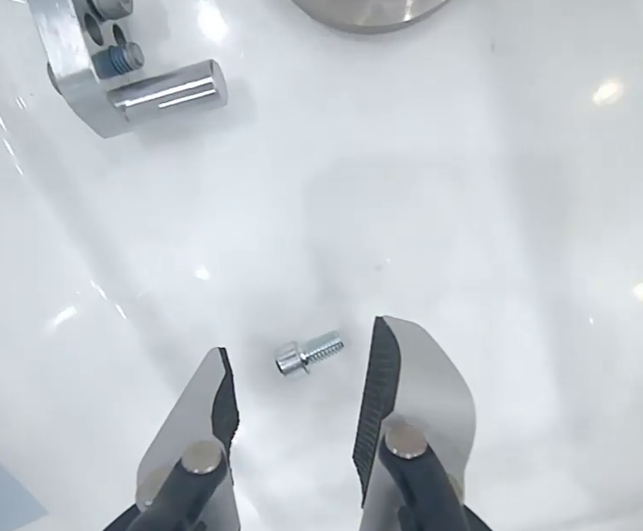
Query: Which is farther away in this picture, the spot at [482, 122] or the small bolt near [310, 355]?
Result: The small bolt near [310, 355].
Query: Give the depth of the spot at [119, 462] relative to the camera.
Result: 17.5 cm.
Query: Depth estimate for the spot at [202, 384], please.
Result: 10.6 cm.
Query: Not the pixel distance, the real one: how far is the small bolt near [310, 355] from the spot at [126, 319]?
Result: 6.9 cm.
